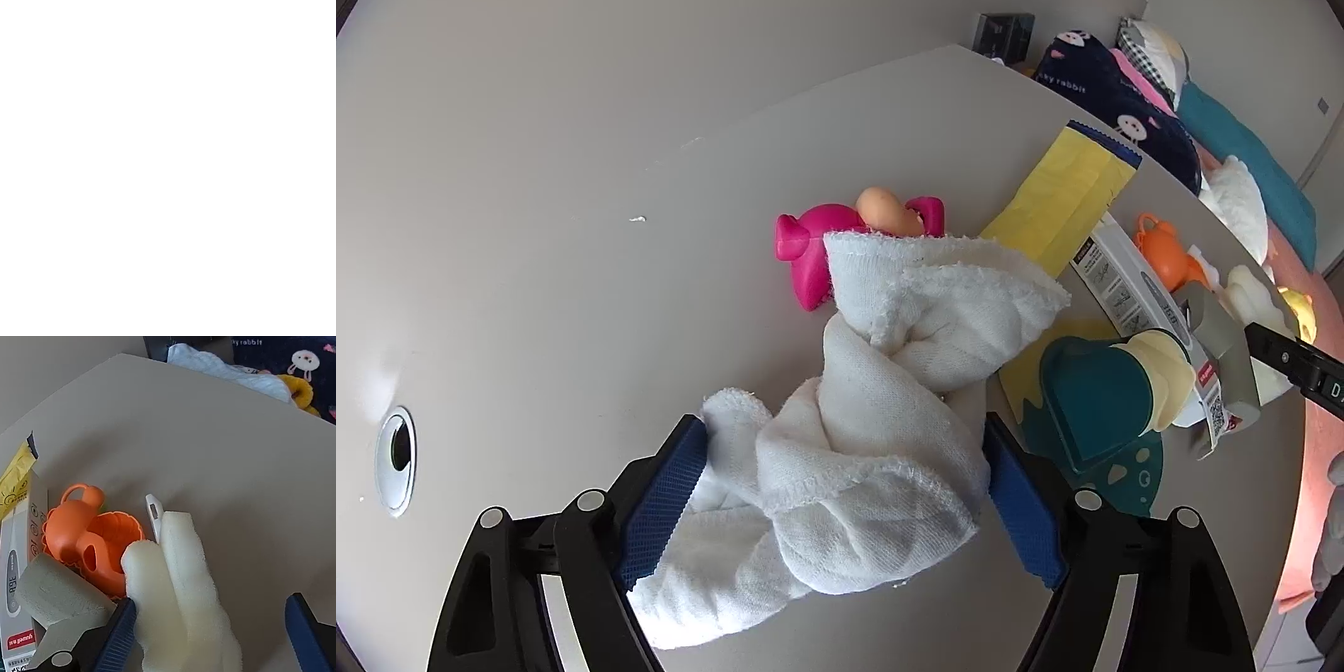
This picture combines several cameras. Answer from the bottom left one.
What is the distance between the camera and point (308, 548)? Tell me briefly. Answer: In camera coordinates, point (308, 548) has a depth of 146 millimetres.
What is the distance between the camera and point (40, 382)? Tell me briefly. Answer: In camera coordinates, point (40, 382) has a depth of 339 millimetres.
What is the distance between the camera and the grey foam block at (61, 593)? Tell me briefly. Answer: In camera coordinates, the grey foam block at (61, 593) has a depth of 127 millimetres.
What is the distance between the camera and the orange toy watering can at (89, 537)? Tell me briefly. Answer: In camera coordinates, the orange toy watering can at (89, 537) has a depth of 155 millimetres.
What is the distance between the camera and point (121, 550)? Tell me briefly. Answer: In camera coordinates, point (121, 550) has a depth of 151 millimetres.
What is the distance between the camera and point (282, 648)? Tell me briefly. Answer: In camera coordinates, point (282, 648) has a depth of 118 millimetres.
